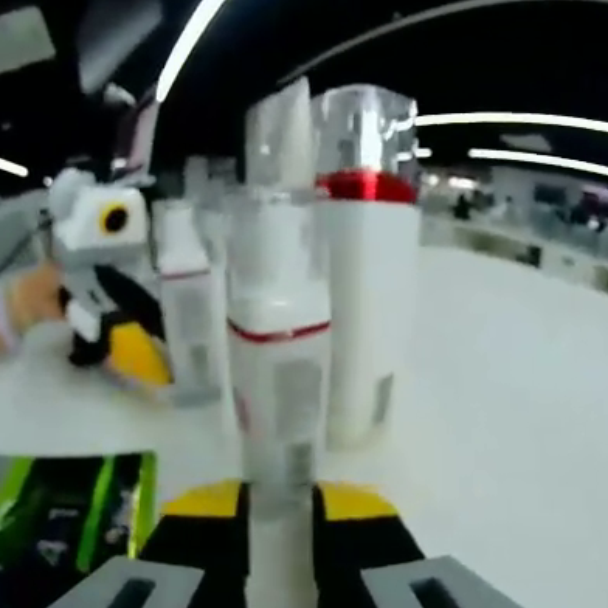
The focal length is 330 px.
[INFO] the smaller bottle at pixel (279,290) observed depth (millimeters): 87
[INFO] the smaller bottle at pixel (279,290) aperture needed (millimeters): 30
